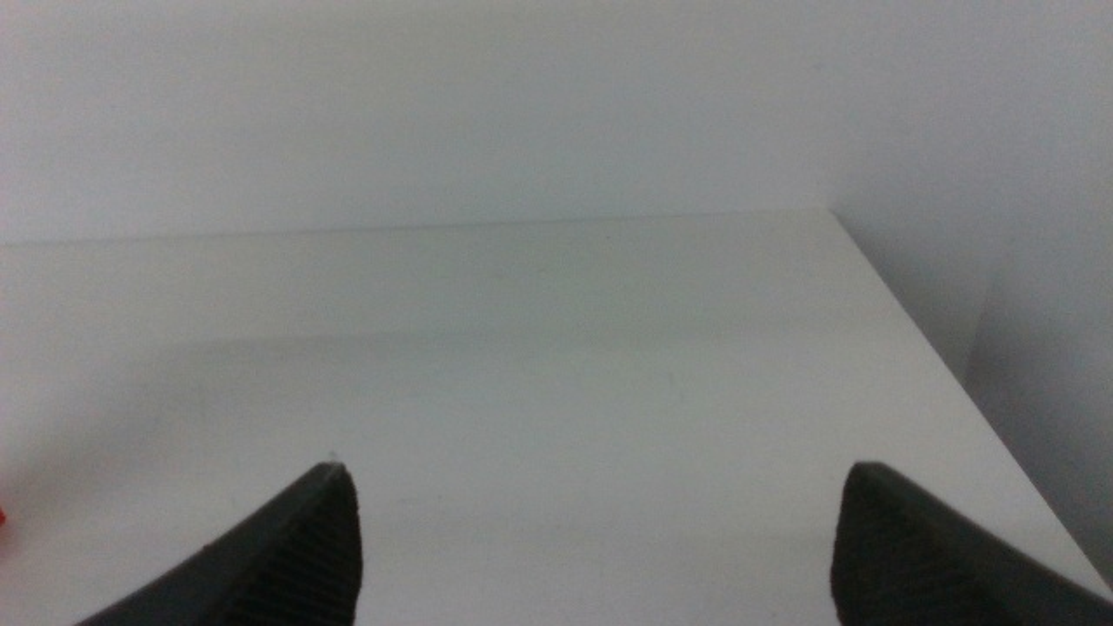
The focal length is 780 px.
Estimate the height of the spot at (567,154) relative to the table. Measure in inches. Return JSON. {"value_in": 2.2}
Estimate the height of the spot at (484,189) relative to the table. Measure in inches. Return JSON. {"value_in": 1.2}
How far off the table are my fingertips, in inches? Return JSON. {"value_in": 6.6}
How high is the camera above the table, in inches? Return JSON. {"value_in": 10.0}
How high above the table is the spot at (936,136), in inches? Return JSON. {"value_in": 2.2}
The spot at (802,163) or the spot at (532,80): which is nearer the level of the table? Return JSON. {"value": "spot at (802,163)"}
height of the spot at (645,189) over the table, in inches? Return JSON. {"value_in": 0.9}
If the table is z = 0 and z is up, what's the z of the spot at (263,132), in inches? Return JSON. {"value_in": 3.3}
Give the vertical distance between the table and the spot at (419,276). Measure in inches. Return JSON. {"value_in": 0.0}
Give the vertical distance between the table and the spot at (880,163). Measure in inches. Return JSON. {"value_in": 1.4}
